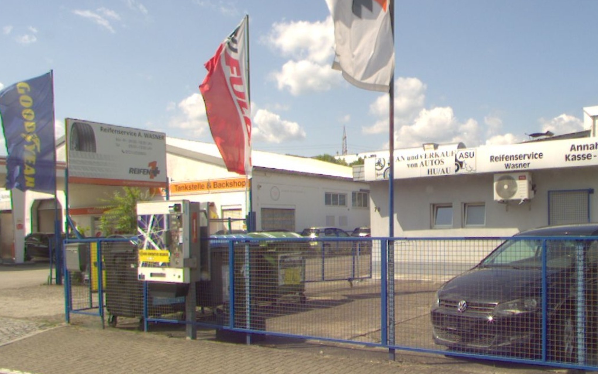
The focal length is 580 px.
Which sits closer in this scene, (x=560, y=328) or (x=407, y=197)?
(x=560, y=328)

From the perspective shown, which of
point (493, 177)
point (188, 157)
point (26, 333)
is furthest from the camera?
point (188, 157)

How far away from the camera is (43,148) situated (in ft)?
60.2

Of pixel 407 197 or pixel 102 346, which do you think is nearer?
pixel 102 346

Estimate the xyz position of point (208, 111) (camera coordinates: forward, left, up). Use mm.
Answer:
(12401, 1803, 1469)

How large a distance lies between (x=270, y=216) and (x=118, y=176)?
2116 centimetres

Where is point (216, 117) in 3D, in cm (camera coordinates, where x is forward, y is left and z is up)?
(1244, 166, 136)

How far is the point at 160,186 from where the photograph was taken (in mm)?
11251

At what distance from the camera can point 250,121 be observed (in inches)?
518

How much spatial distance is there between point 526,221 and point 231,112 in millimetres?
7719

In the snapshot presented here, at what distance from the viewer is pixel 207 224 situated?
7964mm

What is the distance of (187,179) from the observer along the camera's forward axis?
33.8m

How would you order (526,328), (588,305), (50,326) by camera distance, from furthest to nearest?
(50,326) → (526,328) → (588,305)

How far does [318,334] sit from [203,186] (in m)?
25.4

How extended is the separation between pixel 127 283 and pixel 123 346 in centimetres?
169

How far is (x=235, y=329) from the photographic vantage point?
735 centimetres

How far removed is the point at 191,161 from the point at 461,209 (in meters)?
21.1

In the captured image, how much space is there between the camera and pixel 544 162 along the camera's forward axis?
1324 centimetres

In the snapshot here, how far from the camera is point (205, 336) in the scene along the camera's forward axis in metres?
8.37

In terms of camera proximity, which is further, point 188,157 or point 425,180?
point 188,157

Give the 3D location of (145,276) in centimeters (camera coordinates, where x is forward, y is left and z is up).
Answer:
(795, 201, -116)

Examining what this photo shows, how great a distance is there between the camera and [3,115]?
18.1 meters

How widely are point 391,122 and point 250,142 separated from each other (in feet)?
23.7
